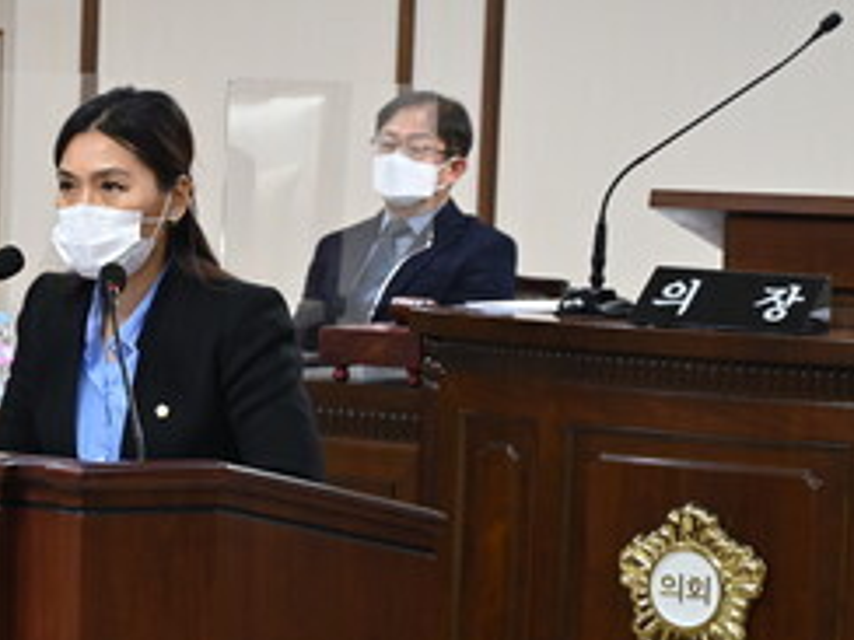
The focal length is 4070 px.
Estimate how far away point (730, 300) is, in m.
6.080
